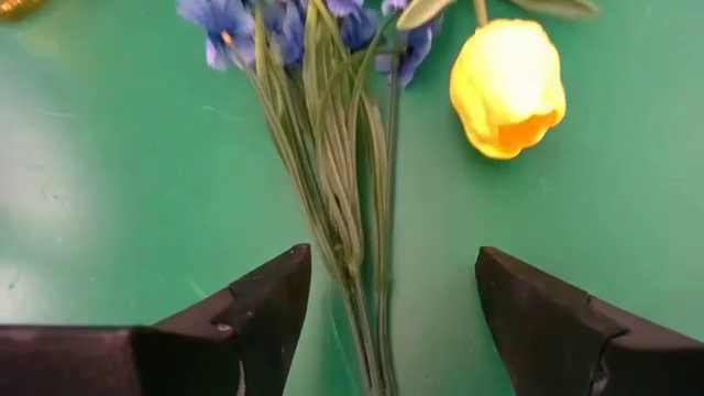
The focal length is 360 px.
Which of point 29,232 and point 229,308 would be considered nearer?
point 229,308

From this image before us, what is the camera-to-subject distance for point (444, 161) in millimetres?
139

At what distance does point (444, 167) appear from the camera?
138 millimetres

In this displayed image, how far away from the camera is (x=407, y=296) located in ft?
0.39

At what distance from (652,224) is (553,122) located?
0.04 m

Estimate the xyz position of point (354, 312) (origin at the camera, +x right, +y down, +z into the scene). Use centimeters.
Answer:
(0.0, 3.7, 11.8)

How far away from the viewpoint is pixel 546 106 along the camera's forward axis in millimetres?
108

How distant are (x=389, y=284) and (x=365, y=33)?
103mm

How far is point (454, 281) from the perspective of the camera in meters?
0.12

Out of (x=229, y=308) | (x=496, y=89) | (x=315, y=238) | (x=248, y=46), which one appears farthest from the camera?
(x=248, y=46)

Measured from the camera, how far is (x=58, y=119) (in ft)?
0.69

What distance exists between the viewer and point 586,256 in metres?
0.11

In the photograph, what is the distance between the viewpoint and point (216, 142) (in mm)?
170

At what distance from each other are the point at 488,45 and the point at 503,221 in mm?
59

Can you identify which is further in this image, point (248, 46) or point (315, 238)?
point (248, 46)

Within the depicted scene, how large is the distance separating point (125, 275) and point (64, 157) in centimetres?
9.4

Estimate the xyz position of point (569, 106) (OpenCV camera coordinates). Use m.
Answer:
(0.084, -0.037, 0.138)

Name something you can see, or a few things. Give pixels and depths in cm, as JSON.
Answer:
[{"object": "yellow tulip bud", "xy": [506, 85], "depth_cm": 11.1}]
